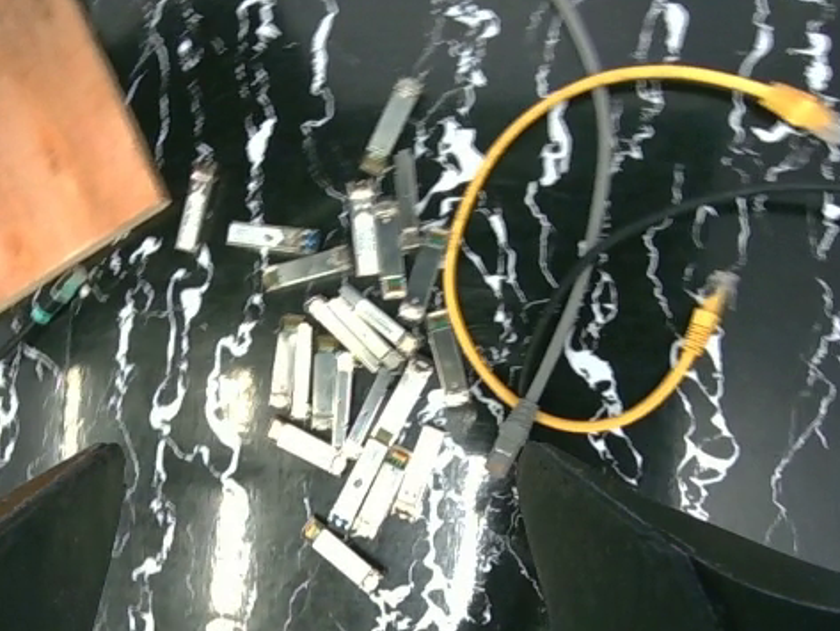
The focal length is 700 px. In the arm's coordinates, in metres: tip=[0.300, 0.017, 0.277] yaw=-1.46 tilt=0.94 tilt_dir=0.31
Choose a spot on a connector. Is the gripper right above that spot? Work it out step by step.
Connector: at (803, 111)
Where the gripper would land: (446, 418)
Gap right in the image ≈ 0.185 m
Gap up in the image ≈ 0.155 m
Image right, in the arm's axes = (cos(yaw), sin(yaw)) = (cos(-1.46), sin(-1.46)) = (0.111, -0.994)
Image up, in the arm's axes = (-sin(yaw), cos(yaw)) = (0.994, 0.111)
Move = gap right * image right + gap up * image up = 0.185 * (0.111, -0.994) + 0.155 * (0.994, 0.111) = (0.175, -0.167) m
Target = tip + move = (0.300, 0.017) + (0.175, -0.167) = (0.475, -0.150) m
Distance to move = sqrt(0.175^2 + (-0.167)^2) = 0.242 m
Lined up (within 0.02 m)? 0.242 >= 0.02, so no
